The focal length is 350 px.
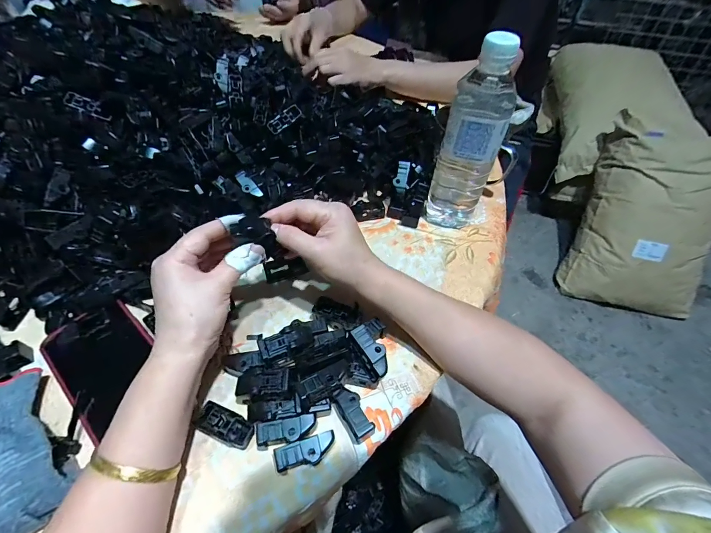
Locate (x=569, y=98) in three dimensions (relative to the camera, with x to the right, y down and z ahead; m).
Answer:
(0.952, -0.747, 1.547)

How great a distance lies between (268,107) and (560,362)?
459mm

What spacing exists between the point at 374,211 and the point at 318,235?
0.573 ft

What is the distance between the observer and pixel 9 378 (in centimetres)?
31.1

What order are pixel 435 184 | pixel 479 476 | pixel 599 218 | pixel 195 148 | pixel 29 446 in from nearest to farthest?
pixel 29 446
pixel 195 148
pixel 435 184
pixel 479 476
pixel 599 218

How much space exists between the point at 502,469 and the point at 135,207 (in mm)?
621

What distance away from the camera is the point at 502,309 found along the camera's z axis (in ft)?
4.370

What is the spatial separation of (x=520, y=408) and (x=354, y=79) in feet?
1.915

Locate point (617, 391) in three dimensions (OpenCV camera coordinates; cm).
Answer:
(89.1, 42.5, 118.1)

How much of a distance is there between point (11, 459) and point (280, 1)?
0.984m

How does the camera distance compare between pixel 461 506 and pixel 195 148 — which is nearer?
pixel 195 148

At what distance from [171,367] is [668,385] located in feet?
4.996

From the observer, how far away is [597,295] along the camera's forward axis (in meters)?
1.364

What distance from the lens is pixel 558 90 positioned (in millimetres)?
1685

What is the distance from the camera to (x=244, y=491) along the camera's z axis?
0.275m

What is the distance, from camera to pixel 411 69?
767 millimetres

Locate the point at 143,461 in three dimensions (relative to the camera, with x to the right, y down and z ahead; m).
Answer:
(-0.137, 0.126, 0.225)

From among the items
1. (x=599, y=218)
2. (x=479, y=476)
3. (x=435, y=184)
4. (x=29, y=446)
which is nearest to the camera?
(x=29, y=446)

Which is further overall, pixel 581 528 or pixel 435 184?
pixel 435 184

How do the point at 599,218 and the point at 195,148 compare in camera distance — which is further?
the point at 599,218

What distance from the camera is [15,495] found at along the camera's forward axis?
24.2 centimetres

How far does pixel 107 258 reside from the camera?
375 millimetres

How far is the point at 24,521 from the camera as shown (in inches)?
9.56
